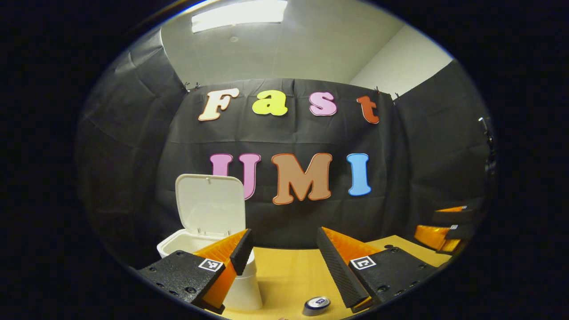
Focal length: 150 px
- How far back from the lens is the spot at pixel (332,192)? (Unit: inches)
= 27.5
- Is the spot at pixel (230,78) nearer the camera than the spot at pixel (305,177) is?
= no
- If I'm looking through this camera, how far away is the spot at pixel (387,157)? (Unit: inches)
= 27.3
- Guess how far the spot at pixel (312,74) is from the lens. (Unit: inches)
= 68.3
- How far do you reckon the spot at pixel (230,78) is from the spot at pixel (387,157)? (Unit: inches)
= 100.0
